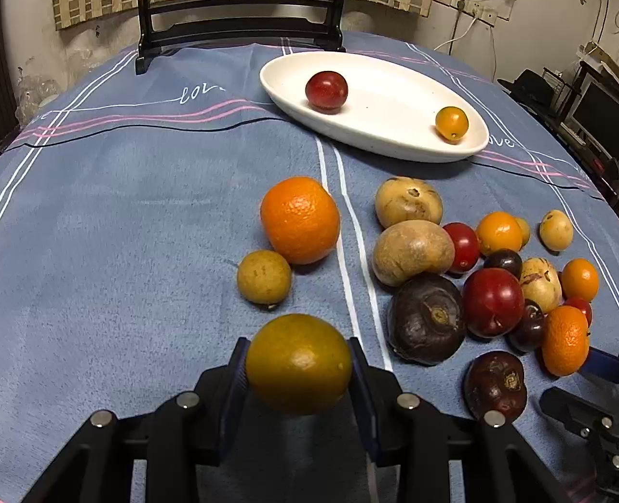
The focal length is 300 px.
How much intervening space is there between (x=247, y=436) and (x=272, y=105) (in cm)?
26.7

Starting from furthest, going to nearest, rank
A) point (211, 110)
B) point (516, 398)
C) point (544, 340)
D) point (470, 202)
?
1. point (211, 110)
2. point (470, 202)
3. point (544, 340)
4. point (516, 398)

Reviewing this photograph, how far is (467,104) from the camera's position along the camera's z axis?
303 mm

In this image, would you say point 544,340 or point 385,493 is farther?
point 544,340

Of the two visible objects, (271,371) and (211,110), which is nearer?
(271,371)

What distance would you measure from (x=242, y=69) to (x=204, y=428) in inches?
15.88

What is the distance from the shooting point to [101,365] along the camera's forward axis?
11.2cm

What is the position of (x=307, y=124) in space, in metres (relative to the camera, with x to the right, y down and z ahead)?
(-0.001, -0.105, 0.229)

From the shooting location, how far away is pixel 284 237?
0.14 meters

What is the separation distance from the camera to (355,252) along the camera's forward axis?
0.17 meters

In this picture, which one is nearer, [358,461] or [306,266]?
[358,461]

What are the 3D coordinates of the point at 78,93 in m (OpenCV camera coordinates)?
(-0.325, -0.235, 0.281)

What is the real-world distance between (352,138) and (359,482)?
220 millimetres

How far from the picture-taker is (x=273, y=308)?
146 millimetres

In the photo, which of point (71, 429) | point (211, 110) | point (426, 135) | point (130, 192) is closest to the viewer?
point (71, 429)

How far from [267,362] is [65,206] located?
0.665ft

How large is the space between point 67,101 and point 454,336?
48.9 centimetres

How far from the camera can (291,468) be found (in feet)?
0.33

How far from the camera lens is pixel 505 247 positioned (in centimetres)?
17.2

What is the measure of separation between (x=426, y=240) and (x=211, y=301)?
111 millimetres

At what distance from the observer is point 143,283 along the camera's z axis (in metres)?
0.14

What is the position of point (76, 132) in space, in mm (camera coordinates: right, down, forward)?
(-242, -131, 223)

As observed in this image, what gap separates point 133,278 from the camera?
14.4 cm
